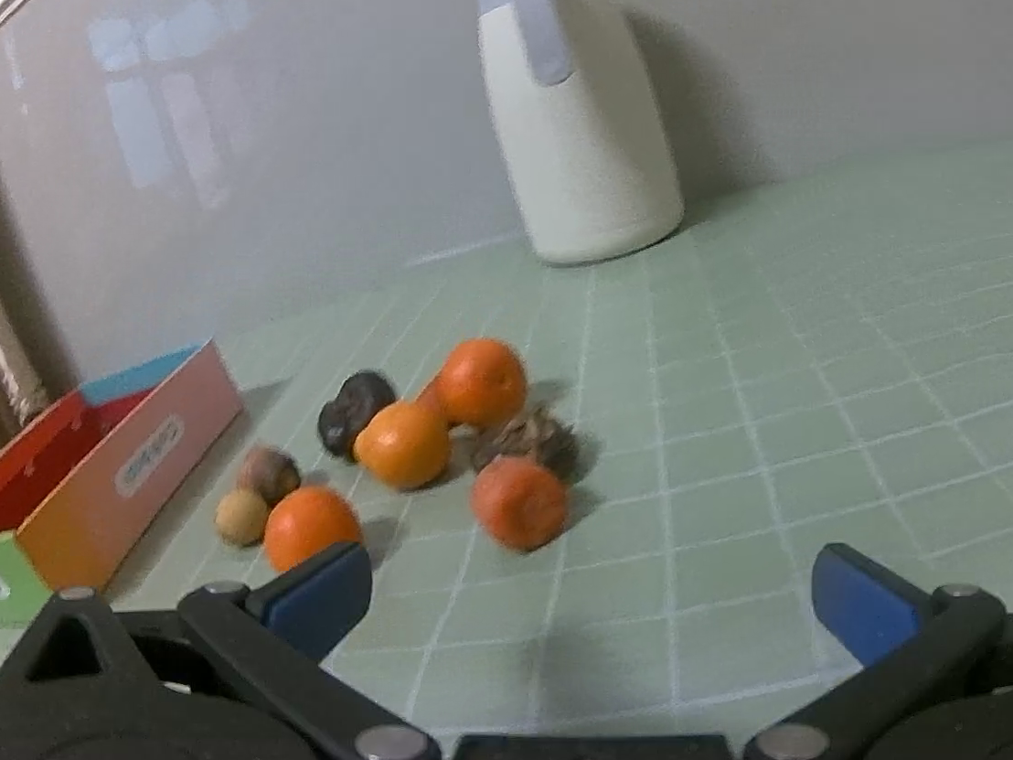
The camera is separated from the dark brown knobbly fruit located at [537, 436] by two hundred sixty-six millimetres.
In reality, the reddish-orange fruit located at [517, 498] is thirty-six millimetres wide.
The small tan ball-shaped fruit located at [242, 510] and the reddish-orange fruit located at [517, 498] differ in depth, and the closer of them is the reddish-orange fruit.
